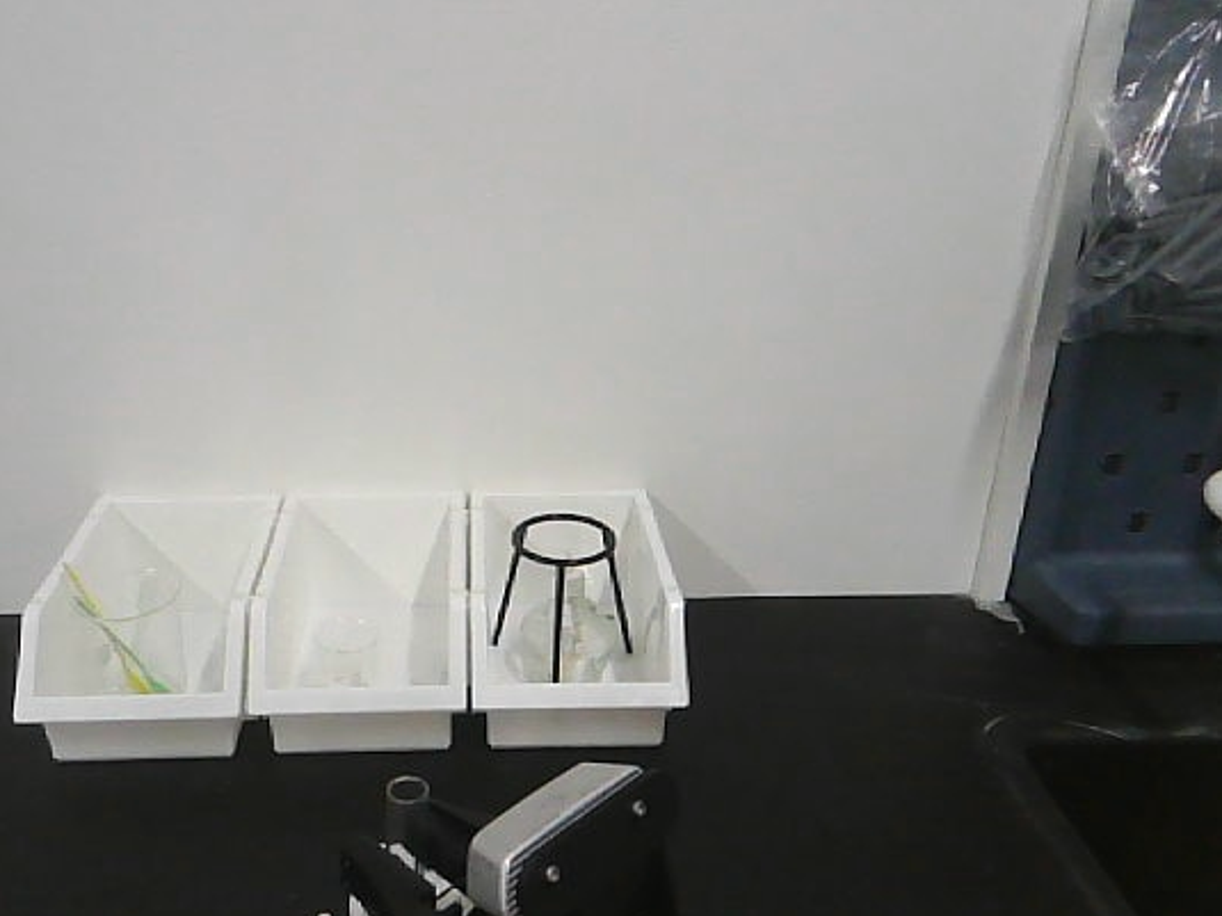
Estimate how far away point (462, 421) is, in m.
0.956
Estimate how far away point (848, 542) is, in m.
1.014
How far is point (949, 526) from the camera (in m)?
1.020
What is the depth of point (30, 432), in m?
0.948
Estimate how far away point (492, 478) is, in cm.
98.0
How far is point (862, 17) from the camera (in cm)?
84.2
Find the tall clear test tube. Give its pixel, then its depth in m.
(409, 809), 0.472 m
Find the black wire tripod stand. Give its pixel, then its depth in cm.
(606, 553), 98.8 cm
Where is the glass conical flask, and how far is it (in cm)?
(588, 647), 91.0 cm
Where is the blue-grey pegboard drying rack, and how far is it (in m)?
(1118, 547), 0.996 m
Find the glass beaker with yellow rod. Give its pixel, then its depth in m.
(140, 611), 0.985 m
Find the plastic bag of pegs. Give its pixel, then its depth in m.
(1159, 225), 0.821 m
